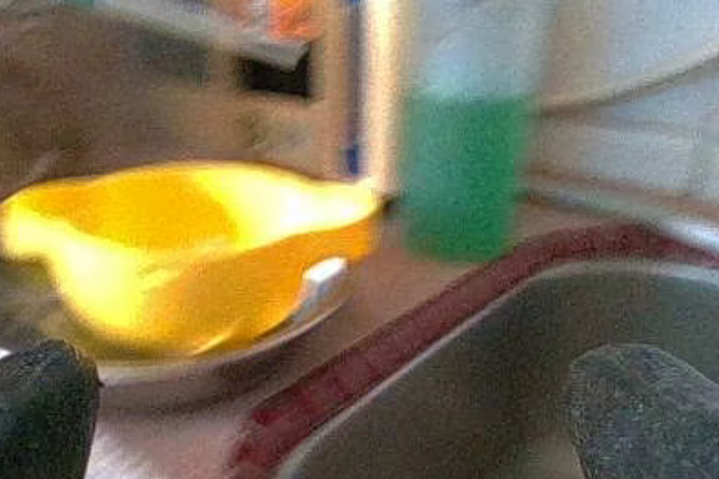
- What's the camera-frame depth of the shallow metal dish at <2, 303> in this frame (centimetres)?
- Estimated at 29.5 cm.
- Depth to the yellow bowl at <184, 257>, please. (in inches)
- I'd estimate 10.3 in.
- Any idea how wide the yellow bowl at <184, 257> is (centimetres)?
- My estimate is 12.8 cm.
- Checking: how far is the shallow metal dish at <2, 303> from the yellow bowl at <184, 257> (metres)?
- approx 0.085 m
